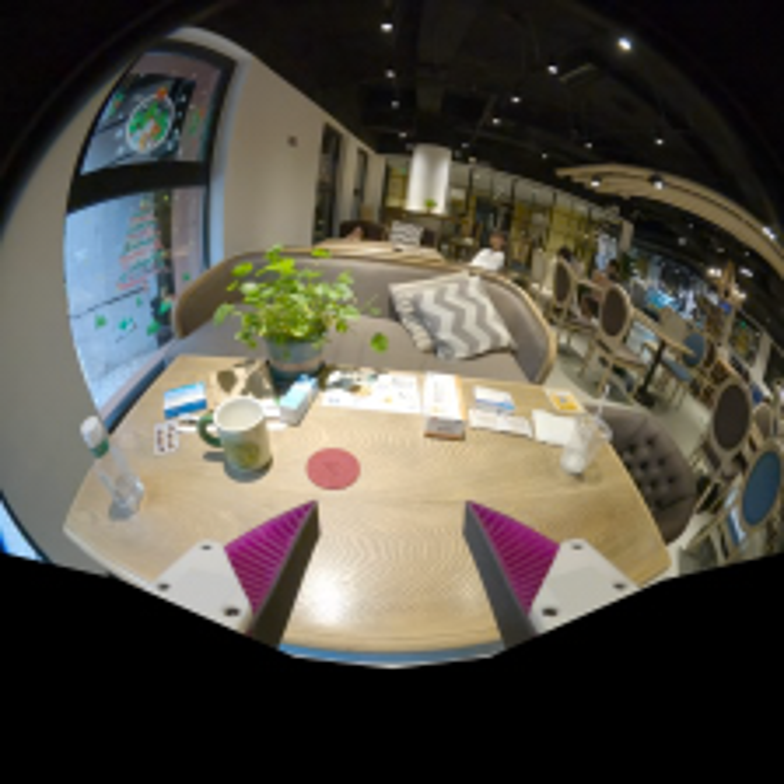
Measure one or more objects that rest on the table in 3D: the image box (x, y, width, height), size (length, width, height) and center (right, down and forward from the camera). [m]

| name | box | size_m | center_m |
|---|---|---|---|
| white mug | [200, 396, 73, 76] | [0.114, 0.093, 0.096] | [-0.253, 0.076, 0.443] |

